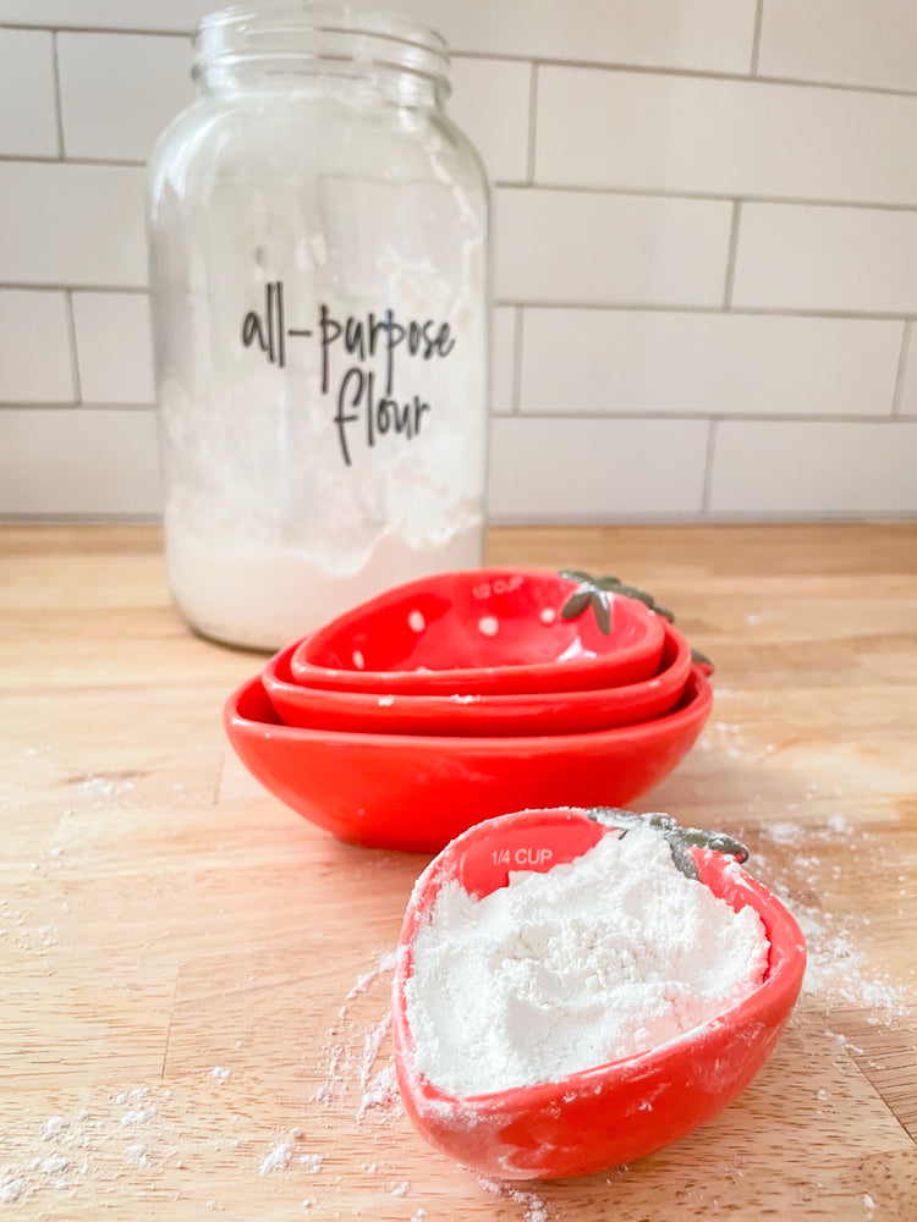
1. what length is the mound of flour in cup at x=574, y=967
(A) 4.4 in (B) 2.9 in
B
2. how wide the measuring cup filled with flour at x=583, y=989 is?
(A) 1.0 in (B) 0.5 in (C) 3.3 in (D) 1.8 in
C
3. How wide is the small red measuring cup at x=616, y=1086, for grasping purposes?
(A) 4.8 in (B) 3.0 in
B
